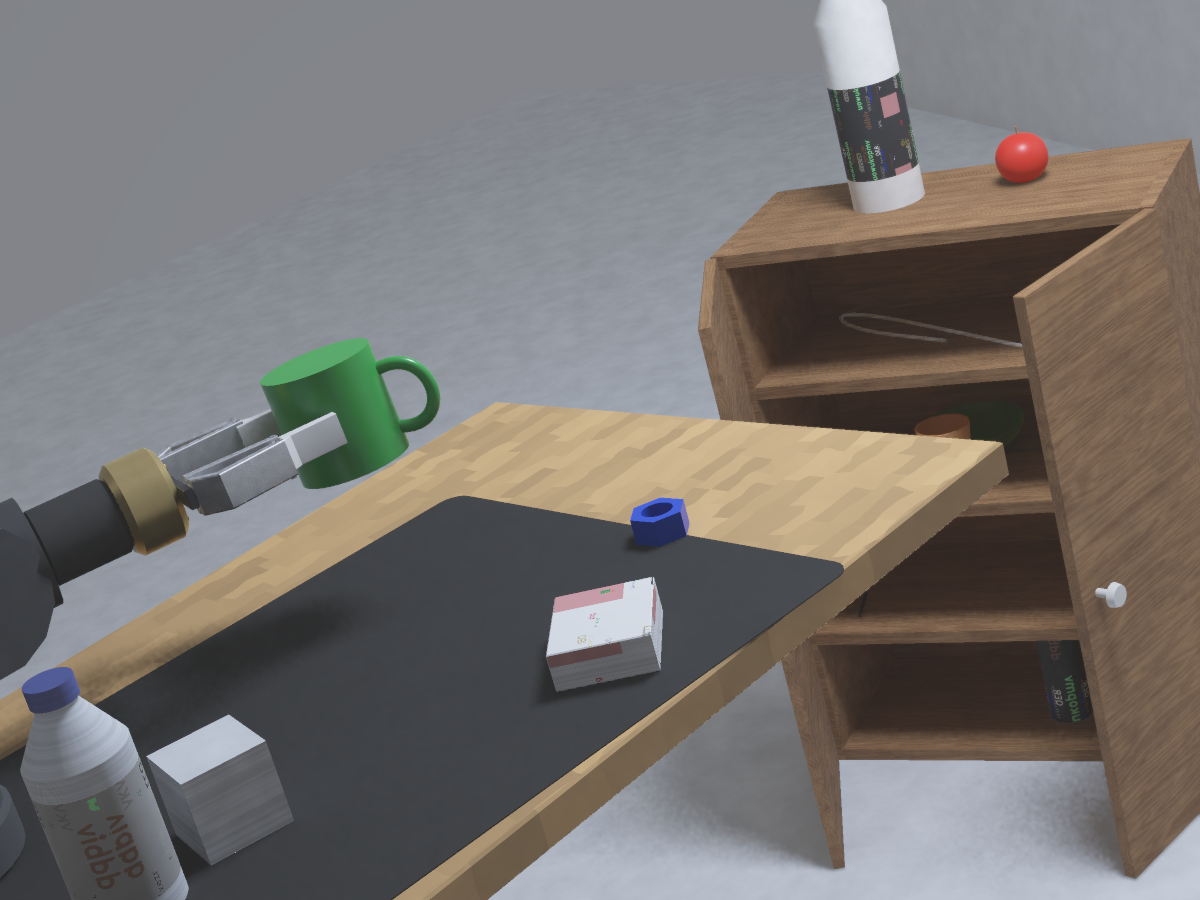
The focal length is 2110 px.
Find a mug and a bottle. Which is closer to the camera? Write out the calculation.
Mug: pixel (354, 404), depth ~ 151.1 cm
Bottle: pixel (95, 798), depth ~ 119.8 cm
Depths: 119.8 < 151.1
Closer to the camera: bottle
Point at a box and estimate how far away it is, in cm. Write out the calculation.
Position in the image: (605, 634)
Edge pixels: (547, 646), (662, 622)
Size in pixels = sqrt((662 - 547)**2 + (646 - 622)**2) = 117 px
Actual size ~ 7.9 cm
Distance = focal length * actual size / size in pixels = 2110 * 7.9 / 117 = 142.5 cm
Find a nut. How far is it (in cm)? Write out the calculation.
Position in the image: (660, 522)
Edge pixels: (632, 529), (686, 515)
Size in pixels = sqrt((686 - 632)**2 + (529 - 515)**2) = 56 px
Actual size ~ 4.1 cm
Distance = focal length * actual size / size in pixels = 2110 * 4.1 / 56 = 154.5 cm
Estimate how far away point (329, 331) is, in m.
5.338
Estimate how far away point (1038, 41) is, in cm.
516.2
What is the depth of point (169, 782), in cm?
128.3
